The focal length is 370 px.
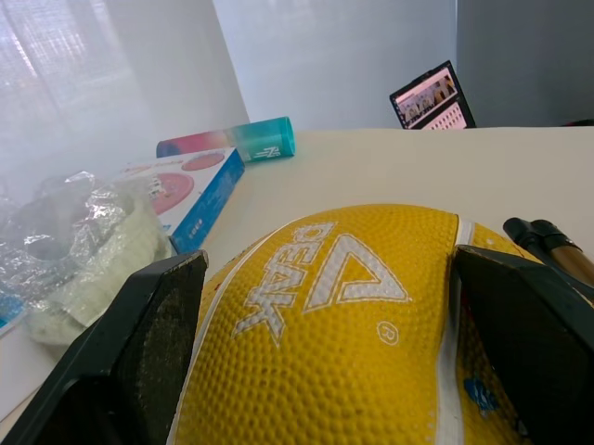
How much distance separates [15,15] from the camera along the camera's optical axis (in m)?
0.500

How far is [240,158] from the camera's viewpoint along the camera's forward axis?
0.555 meters

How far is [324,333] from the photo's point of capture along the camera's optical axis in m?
0.073

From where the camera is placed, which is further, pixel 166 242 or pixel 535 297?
pixel 166 242

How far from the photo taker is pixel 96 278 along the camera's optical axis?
0.924 feet

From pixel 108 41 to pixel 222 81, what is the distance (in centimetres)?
27.3

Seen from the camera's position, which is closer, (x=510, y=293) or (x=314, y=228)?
(x=510, y=293)

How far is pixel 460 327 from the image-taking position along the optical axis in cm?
8.8

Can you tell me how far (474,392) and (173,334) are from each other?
66 mm

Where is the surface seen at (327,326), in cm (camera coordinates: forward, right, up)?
(7.4, 0.6, -2.1)

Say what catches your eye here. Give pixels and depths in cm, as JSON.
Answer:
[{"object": "ball", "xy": [333, 352], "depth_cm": 7.0}]

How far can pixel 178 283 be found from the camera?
82 millimetres

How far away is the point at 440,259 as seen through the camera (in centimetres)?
9.7

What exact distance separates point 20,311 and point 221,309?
26.0 cm

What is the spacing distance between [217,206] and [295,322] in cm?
40.3

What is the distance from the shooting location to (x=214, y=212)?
1.491 ft

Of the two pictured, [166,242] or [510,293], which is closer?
[510,293]

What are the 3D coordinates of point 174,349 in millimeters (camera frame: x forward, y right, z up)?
(77, -26, -27)
